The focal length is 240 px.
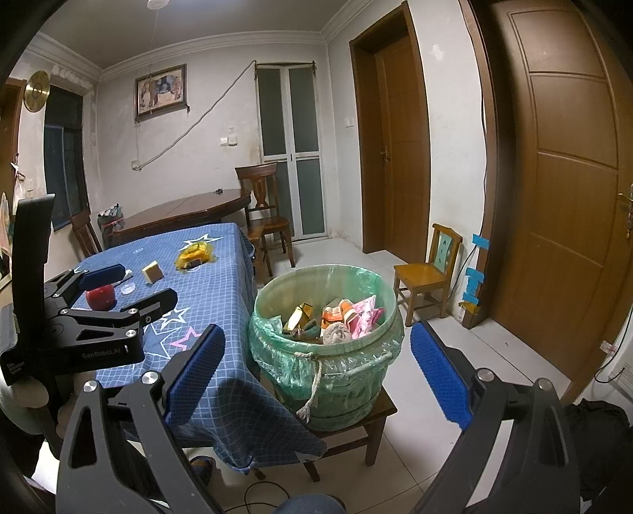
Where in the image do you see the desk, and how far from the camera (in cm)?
[222, 245], 66.2 cm

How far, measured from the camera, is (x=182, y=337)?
299 mm

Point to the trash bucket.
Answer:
[328,368]

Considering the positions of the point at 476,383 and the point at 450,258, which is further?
the point at 450,258

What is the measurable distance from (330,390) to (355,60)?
2333 millimetres

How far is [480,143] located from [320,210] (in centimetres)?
198.3

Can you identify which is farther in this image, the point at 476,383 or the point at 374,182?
the point at 374,182

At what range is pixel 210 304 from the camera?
1.241 ft

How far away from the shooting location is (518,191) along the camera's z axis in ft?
2.841

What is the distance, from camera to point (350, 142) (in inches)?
82.27

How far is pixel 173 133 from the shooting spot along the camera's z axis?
1.823 meters

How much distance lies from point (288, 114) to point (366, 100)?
86.6 cm

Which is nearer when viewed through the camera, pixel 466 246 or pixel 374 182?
pixel 466 246

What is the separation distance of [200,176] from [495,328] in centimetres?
270.9

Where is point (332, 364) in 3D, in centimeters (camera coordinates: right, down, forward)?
(1.6, 12.6, 28.0)

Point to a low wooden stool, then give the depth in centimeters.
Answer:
(380, 411), 40.6 centimeters

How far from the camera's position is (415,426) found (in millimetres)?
715

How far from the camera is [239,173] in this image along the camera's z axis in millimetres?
2090

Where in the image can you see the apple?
[101,297]

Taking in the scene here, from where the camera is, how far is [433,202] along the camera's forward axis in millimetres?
1296

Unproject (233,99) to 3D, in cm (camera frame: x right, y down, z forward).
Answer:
(-85.2, -161.3, 189.1)
